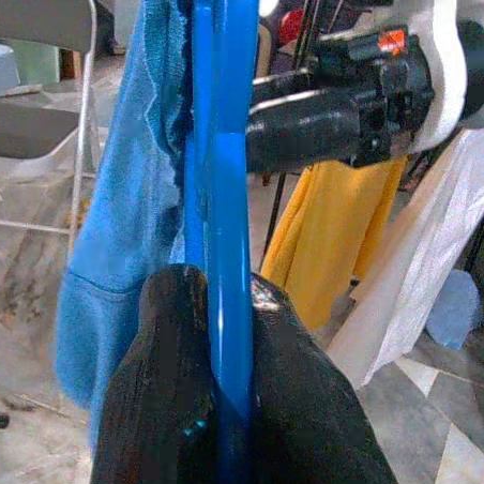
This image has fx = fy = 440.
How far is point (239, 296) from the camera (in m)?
0.07
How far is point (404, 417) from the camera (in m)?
1.00
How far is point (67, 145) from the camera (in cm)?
106.8
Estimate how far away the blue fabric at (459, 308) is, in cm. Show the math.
Real size: about 19.9 cm
Endpoints: (442, 344), (473, 281)
Size in pixels = sqrt((473 - 442)^2 + (344 - 281)^2) = 70 px
Depth = focal length * real size / size in pixels = 440 * 19.9 / 70 = 125.1 cm
